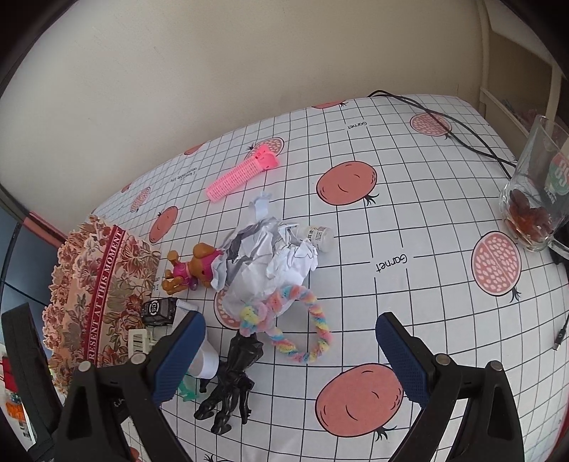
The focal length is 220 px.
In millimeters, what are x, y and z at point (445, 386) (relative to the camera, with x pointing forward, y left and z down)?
(48, -53, 46)

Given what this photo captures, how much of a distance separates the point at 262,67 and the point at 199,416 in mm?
523

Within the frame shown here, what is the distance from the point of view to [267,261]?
14.8cm

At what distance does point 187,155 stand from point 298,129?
0.829ft

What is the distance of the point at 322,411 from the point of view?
14.0cm

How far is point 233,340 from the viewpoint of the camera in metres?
0.17

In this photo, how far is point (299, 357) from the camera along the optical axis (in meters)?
0.17

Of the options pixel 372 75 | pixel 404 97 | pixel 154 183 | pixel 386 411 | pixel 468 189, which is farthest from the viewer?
pixel 154 183

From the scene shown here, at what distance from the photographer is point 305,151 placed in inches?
10.80

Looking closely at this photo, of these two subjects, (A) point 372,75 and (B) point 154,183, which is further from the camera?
(B) point 154,183

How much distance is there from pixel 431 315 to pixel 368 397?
0.08m

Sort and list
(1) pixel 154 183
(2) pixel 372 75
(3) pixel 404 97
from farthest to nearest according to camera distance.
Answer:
(1) pixel 154 183 > (2) pixel 372 75 > (3) pixel 404 97

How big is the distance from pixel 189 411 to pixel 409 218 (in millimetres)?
303

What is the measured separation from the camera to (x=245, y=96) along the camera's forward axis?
1.191ft

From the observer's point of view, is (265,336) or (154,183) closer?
(265,336)

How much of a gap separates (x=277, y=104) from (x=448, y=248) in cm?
41.2

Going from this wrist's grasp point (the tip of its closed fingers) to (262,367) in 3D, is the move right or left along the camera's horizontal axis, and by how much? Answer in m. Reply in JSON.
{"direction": "left", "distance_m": 0.024}

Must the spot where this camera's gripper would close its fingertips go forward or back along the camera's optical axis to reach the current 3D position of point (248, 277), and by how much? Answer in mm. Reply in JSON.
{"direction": "forward", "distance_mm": 21}

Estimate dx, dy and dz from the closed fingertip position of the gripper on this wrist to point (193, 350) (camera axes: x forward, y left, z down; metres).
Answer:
(-0.038, 0.047, 0.012)

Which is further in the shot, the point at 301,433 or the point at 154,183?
the point at 154,183

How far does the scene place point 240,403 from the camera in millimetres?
144

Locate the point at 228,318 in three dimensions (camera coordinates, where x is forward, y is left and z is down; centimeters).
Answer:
(20.6, 6.1, 6.8)

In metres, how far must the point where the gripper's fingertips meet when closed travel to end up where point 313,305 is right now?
0.03

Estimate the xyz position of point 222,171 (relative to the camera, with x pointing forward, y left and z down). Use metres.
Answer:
(0.321, 0.106, -0.126)

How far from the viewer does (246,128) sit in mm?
360

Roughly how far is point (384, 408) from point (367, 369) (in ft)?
0.12

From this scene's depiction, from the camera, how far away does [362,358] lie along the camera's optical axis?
150mm
